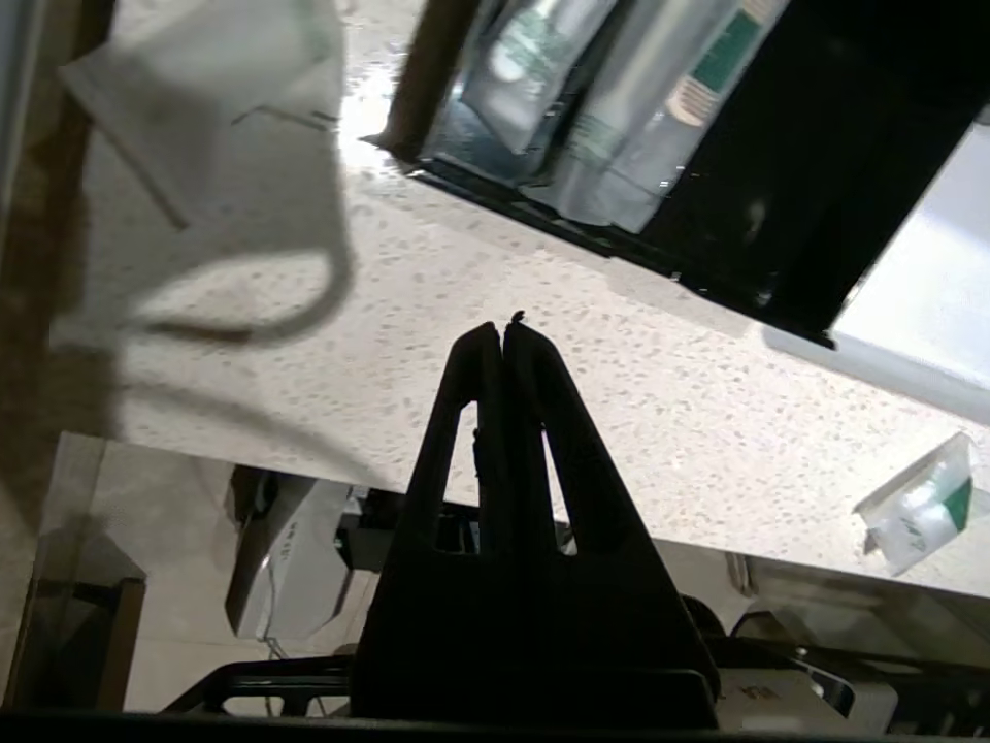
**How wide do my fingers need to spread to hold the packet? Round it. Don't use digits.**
five centimetres

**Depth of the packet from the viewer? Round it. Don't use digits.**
forty-two centimetres

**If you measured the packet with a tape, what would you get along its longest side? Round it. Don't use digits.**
eight centimetres

